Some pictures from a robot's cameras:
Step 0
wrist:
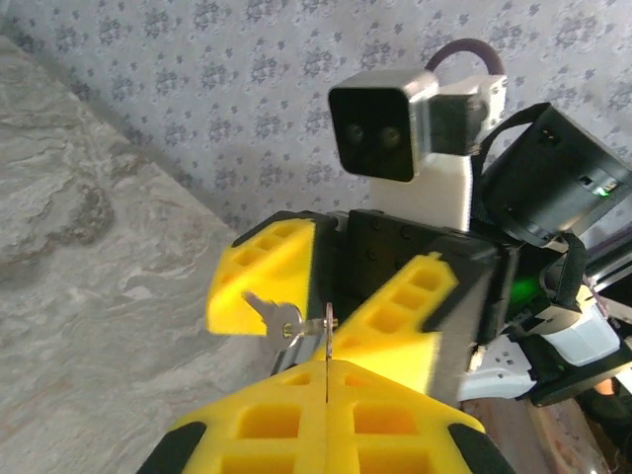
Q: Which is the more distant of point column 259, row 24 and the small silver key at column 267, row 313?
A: point column 259, row 24
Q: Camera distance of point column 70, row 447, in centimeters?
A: 33.2 cm
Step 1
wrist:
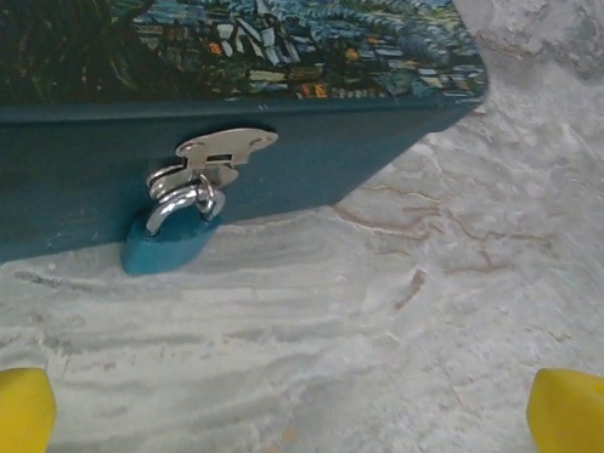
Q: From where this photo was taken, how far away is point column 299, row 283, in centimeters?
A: 17.1 cm
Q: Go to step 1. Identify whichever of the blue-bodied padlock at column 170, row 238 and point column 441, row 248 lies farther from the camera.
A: point column 441, row 248
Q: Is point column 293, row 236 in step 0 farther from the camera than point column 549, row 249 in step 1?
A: no
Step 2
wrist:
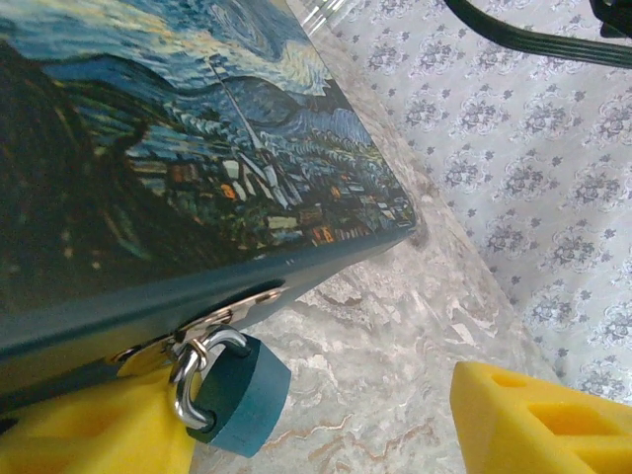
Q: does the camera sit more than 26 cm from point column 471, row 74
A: yes
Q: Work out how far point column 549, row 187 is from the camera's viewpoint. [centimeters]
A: 53.2 cm
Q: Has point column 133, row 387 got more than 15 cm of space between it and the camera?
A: no
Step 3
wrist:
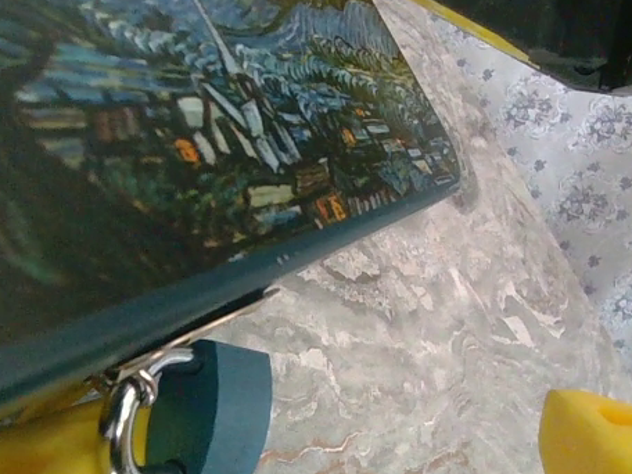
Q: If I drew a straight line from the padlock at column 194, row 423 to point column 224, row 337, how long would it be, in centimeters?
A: 6.5 cm
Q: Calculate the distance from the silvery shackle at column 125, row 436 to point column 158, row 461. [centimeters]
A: 1.8 cm
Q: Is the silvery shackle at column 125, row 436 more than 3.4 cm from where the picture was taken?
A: yes
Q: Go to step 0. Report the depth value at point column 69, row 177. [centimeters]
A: 51.1 cm
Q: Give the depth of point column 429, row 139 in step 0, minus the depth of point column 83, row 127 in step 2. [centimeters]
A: 10.0 cm
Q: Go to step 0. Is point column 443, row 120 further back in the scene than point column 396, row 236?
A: no
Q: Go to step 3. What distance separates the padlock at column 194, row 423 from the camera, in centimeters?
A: 8.5 cm
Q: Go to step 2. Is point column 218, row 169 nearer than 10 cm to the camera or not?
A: yes
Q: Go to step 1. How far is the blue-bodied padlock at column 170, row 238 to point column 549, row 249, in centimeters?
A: 20.7 cm
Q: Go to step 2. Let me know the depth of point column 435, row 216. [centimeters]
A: 45.7 cm
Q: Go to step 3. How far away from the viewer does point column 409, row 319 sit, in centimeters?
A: 23.0 cm
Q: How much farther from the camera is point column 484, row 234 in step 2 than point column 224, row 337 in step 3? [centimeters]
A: 43.0 cm
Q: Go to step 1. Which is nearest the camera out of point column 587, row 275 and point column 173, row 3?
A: point column 173, row 3
